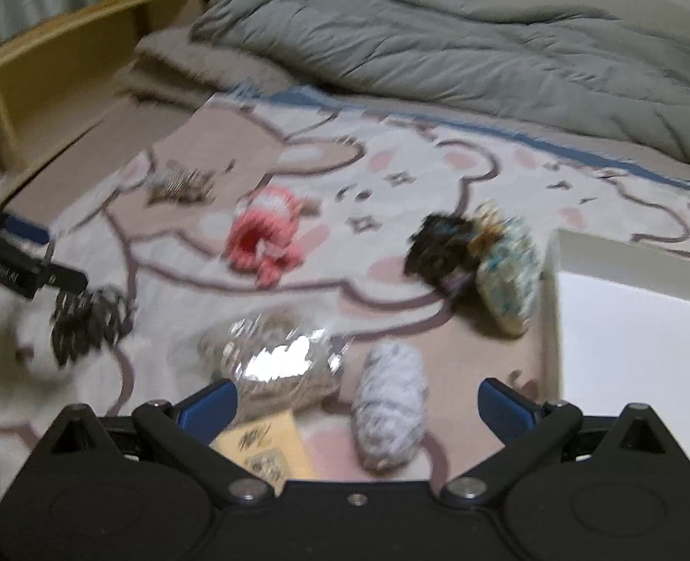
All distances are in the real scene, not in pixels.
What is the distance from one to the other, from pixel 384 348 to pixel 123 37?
1311 millimetres

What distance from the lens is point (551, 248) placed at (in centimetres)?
29.5

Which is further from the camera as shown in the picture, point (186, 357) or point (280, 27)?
point (280, 27)

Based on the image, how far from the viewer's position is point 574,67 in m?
0.590

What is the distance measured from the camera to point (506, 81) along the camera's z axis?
23.99 inches

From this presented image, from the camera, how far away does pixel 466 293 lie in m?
0.305

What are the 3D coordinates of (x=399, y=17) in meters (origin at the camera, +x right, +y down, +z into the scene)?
(0.123, -0.628, 0.719)

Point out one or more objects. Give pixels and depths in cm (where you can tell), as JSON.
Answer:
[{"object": "light patterned ball", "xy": [508, 277], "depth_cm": 24.7}, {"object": "shiny plastic-wrapped yarn pack", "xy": [273, 362], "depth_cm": 24.1}, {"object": "black yarn ball", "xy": [445, 252], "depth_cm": 29.9}, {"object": "white box", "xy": [648, 337], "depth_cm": 25.7}, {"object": "wooden shelf", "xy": [77, 47]}, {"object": "white speckled skein", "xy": [393, 417], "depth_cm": 20.0}]

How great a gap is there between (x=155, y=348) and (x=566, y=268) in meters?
0.390

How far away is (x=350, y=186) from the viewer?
1.465 feet

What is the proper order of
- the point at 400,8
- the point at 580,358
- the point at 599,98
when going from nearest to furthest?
the point at 580,358
the point at 599,98
the point at 400,8

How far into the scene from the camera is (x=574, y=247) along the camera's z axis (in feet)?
0.999

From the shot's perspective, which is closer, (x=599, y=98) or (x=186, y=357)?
(x=186, y=357)

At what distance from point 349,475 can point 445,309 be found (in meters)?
0.157

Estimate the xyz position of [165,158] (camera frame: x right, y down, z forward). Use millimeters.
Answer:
(-287, -196, 525)

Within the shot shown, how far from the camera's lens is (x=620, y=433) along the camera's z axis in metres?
0.060

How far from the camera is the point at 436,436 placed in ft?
0.750

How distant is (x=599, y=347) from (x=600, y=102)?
0.591 metres
